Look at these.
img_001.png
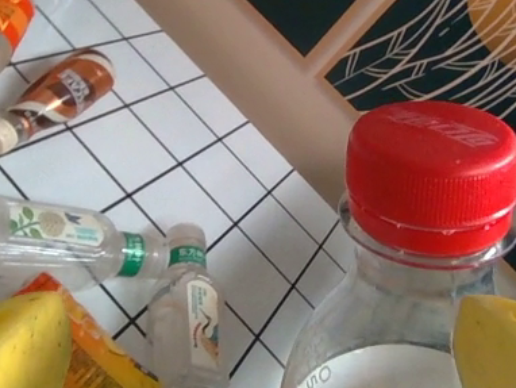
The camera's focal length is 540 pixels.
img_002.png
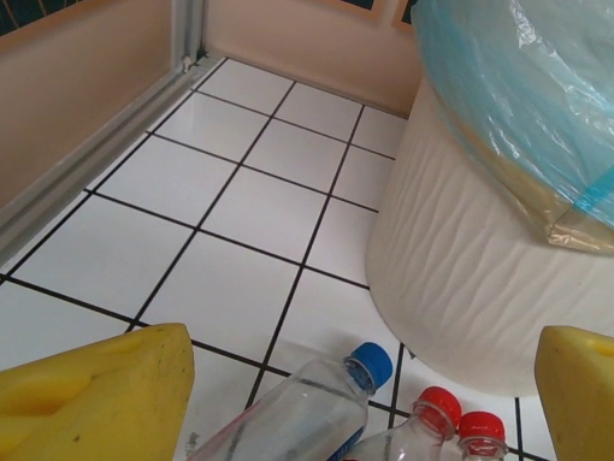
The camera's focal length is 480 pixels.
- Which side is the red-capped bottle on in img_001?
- right
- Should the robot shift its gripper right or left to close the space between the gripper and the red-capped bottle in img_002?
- right
